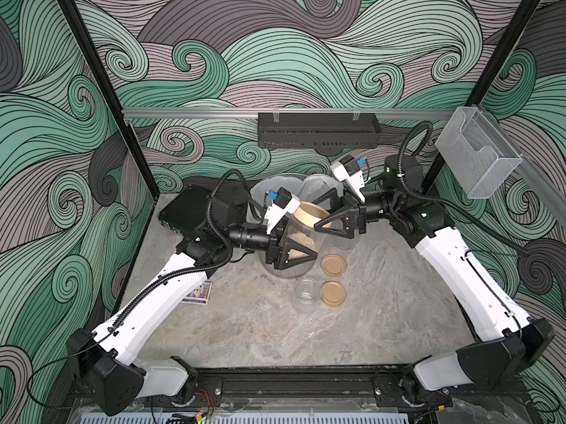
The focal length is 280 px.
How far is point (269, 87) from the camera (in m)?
0.913
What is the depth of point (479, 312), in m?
0.433
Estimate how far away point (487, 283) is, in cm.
43.9
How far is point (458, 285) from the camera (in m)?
0.459
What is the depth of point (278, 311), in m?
0.902
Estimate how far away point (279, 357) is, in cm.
81.1
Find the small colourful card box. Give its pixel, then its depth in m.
(201, 296), 0.911 m
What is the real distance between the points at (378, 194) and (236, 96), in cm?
63.1
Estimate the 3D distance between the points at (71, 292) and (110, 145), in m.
0.487
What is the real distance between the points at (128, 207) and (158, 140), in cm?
28.5
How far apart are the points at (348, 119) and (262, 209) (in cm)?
59.8
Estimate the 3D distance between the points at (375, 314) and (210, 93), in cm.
90.9
